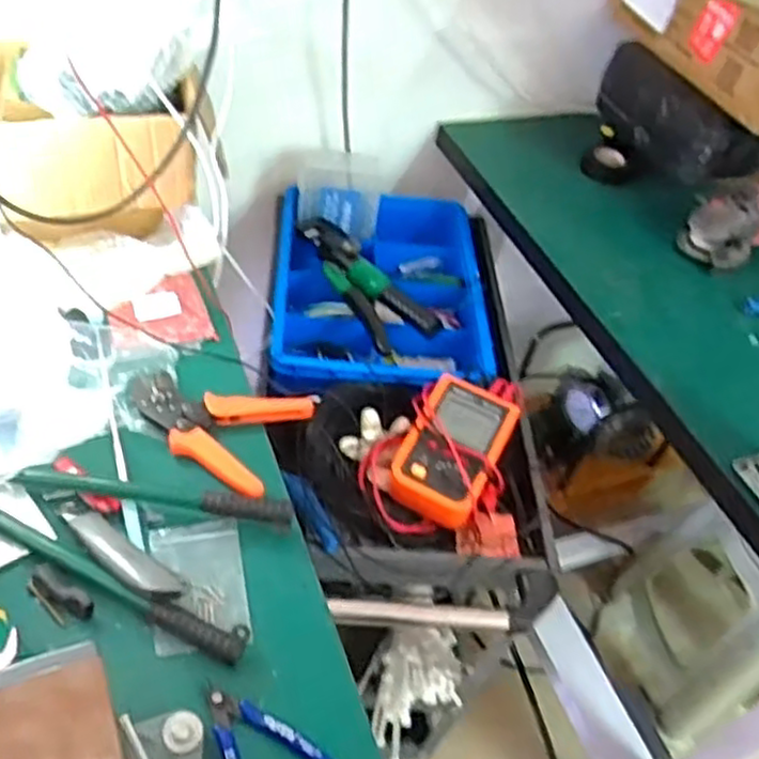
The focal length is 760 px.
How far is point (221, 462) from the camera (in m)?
0.775
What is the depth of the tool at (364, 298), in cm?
109.0
